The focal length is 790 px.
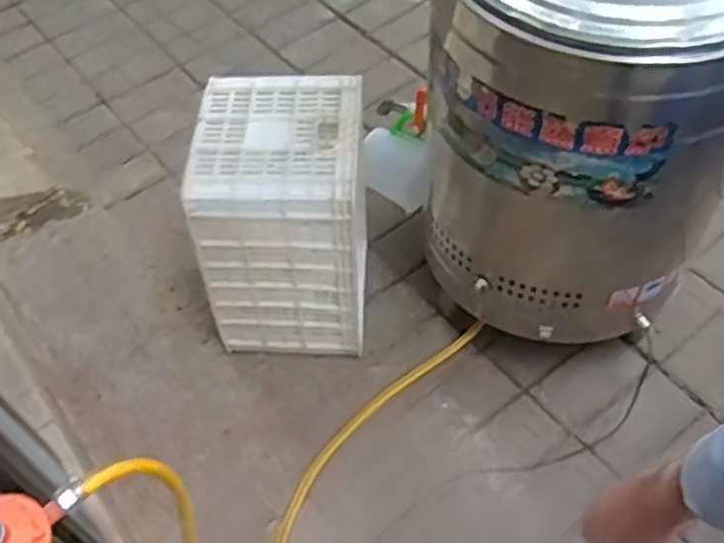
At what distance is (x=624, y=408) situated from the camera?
1612mm

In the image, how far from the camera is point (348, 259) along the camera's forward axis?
143.9 centimetres

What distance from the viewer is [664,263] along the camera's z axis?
1.853 metres

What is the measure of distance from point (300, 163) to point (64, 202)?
0.898m

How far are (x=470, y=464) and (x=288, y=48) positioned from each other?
1.496 meters

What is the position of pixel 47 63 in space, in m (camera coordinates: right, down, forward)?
(-0.962, -0.637, 2.385)

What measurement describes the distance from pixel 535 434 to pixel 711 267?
62.0cm

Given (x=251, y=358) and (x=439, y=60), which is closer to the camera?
(x=439, y=60)

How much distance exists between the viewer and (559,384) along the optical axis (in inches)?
65.33

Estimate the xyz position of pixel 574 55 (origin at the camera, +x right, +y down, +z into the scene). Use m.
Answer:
(0.293, -0.297, 1.089)

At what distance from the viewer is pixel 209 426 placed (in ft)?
5.383

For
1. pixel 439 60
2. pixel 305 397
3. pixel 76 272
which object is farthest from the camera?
pixel 76 272

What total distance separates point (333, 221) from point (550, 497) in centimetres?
64.3

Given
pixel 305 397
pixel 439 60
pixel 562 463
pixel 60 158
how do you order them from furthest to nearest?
pixel 60 158 > pixel 305 397 > pixel 562 463 > pixel 439 60

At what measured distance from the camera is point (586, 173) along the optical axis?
1178 mm

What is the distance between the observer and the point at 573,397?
1634 mm

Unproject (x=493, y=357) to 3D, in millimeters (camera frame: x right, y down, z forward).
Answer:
(284, 186, 1707)

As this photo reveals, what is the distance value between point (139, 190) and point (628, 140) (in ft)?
4.356

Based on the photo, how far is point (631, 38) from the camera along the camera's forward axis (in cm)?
106.5

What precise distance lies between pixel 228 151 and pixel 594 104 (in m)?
0.618

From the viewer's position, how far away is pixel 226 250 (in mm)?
1436

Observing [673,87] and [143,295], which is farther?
[143,295]

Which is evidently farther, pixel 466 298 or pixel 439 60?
pixel 466 298
